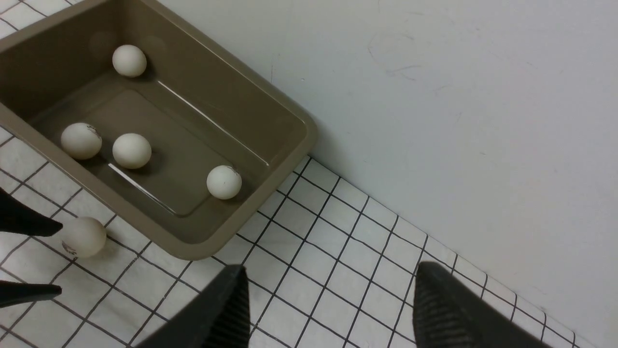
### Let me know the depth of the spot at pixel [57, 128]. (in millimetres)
505

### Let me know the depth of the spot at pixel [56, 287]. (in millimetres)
368

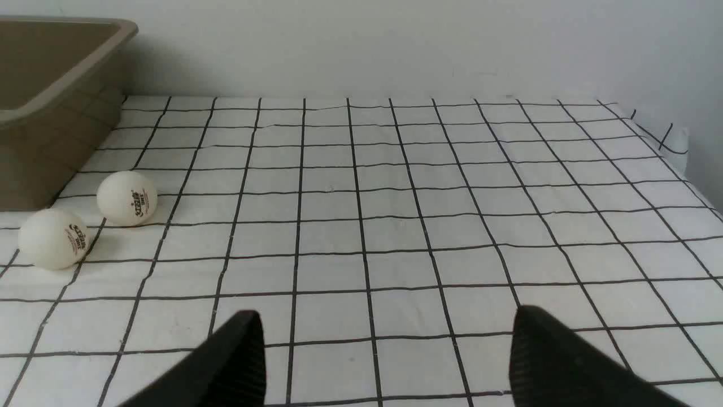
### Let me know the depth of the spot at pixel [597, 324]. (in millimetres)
312

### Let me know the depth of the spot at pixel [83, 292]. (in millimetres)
325

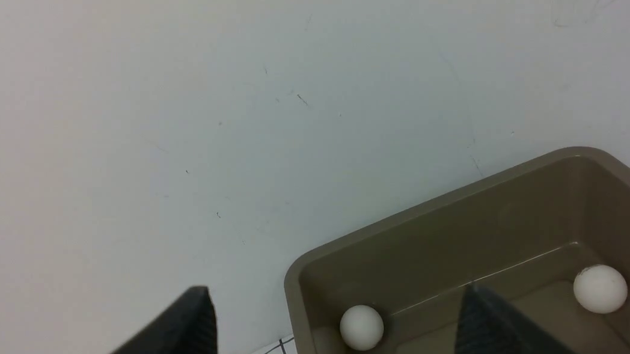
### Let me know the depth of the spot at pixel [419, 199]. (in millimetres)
476

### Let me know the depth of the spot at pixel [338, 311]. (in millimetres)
472

